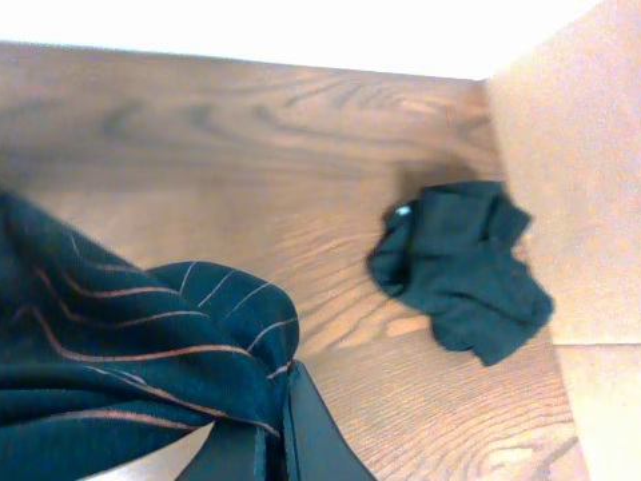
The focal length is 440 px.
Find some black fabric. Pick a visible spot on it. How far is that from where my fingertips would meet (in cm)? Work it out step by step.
Where the fingertips would meet: at (270, 397), depth: about 9.5 cm
Black fabric: at (445, 267), depth: about 48.5 cm
Ahead = object depth - fingertip depth = 48.5 - 9.5 = 39.0 cm
Right of the fingertips: about 19.6 cm
Down from the fingertips: about -0.2 cm
Straight-line distance = sqrt(ahead^2 + right^2 + down^2) = sqrt(39.0^2 + 19.6^2 + (-0.2)^2) = 43.6 cm
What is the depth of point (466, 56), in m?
0.603
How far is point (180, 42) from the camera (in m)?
0.470
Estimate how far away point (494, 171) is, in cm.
63.5
